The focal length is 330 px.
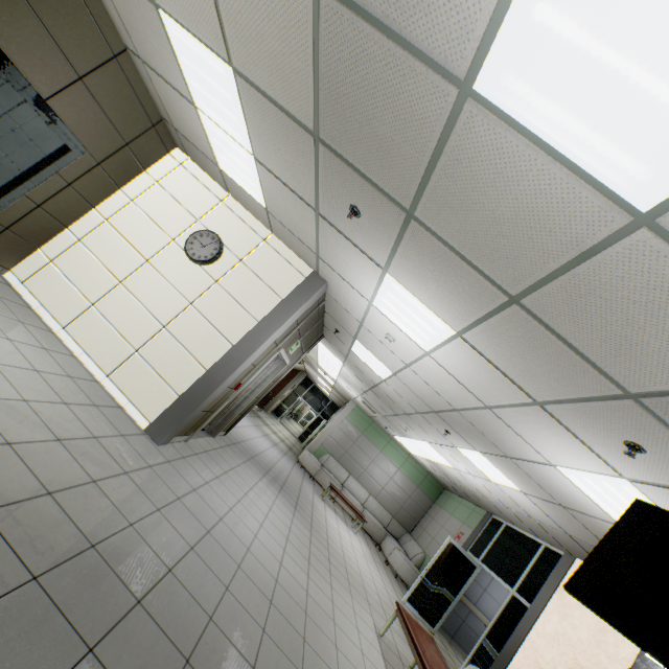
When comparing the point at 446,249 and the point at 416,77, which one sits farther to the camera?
the point at 446,249

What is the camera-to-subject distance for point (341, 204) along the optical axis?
3.20 meters

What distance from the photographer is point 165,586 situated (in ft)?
8.48

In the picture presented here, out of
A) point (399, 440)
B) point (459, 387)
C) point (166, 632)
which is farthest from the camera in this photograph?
point (399, 440)

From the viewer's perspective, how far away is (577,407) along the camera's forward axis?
2.84 metres

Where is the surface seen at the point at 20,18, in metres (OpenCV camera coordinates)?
(-3.13, -3.16, 3.34)

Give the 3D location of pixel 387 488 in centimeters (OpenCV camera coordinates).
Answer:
(209, 610, 1324)

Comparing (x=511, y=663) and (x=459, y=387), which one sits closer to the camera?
(x=459, y=387)

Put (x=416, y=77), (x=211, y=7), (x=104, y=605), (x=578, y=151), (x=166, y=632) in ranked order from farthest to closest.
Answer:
(x=211, y=7), (x=166, y=632), (x=104, y=605), (x=416, y=77), (x=578, y=151)

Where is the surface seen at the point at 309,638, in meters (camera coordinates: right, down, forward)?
(-0.27, 3.29, 3.63)

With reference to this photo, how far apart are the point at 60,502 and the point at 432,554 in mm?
11252

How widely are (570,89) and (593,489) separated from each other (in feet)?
13.7

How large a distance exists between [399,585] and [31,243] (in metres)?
11.8

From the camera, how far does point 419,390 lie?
5852 millimetres

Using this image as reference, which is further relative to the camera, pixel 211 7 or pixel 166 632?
pixel 211 7

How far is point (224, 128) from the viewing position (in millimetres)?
3820

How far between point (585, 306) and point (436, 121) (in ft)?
4.59

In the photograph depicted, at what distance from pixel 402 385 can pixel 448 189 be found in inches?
185

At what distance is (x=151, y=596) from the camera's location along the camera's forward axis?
240cm

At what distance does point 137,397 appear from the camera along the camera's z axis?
15.2ft

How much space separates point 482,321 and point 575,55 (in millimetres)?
1986

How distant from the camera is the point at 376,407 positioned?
1064 centimetres

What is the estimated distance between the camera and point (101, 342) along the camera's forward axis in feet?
15.8
